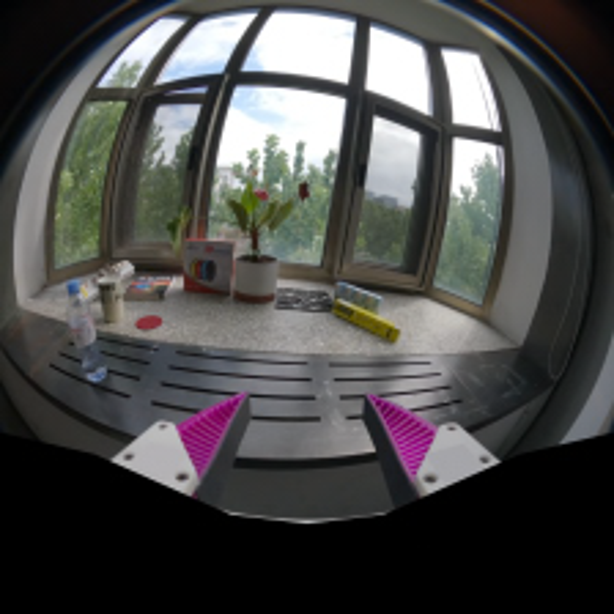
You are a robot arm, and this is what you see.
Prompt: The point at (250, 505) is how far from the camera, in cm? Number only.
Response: 69.3

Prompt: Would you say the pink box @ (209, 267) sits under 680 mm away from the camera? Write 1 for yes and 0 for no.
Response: 0

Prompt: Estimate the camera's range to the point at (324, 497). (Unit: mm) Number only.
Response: 711

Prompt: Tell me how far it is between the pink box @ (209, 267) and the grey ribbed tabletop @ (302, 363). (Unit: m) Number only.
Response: 0.554

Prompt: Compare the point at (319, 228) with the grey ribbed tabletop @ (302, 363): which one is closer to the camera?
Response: grey ribbed tabletop @ (302, 363)

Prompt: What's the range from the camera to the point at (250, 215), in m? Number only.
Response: 0.845

